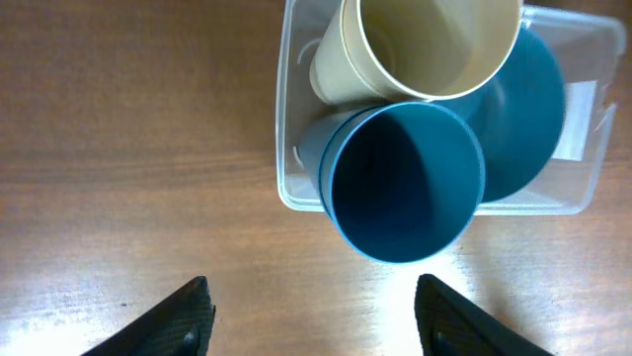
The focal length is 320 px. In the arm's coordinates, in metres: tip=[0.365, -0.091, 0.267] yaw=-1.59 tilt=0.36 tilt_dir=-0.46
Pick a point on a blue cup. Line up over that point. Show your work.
Blue cup: at (365, 164)
Going straight down, the gripper lands at: (281, 190)
Gap right in the image ≈ 0.092 m
Gap up in the image ≈ 0.017 m
Image right, in the arm's axes = (cos(yaw), sin(yaw)) = (cos(-1.59), sin(-1.59)) = (-0.019, -1.000)
Image up, in the arm's axes = (-sin(yaw), cos(yaw)) = (1.000, -0.019)
Move = gap right · image right + gap up · image up = 0.092 · (-0.019, -1.000) + 0.017 · (1.000, -0.019) = (0.015, -0.092) m
New position = tip + move = (0.365, -0.091) + (0.015, -0.092) = (0.380, -0.183) m
Length of the move = √(0.015² + (-0.092)²) = 0.093 m
Lined up before the move (within 0.02 m)? 0.093 ≥ 0.02, so no
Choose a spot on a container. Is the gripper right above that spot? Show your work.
Container: at (585, 38)
Going straight down, the gripper lands at: (281, 190)
Gap right in the image ≈ 0.292 m
Gap up in the image ≈ 0.144 m
Image right, in the arm's axes = (cos(yaw), sin(yaw)) = (cos(-1.59), sin(-1.59)) = (-0.019, -1.000)
Image up, in the arm's axes = (-sin(yaw), cos(yaw)) = (1.000, -0.019)
Move = gap right · image right + gap up · image up = 0.292 · (-0.019, -1.000) + 0.144 · (1.000, -0.019) = (0.138, -0.295) m
New position = tip + move = (0.365, -0.091) + (0.138, -0.295) = (0.503, -0.386) m
Length of the move = √(0.138² + (-0.295)²) = 0.326 m
Lined up (within 0.02 m)? 0.326 ≥ 0.02, so no
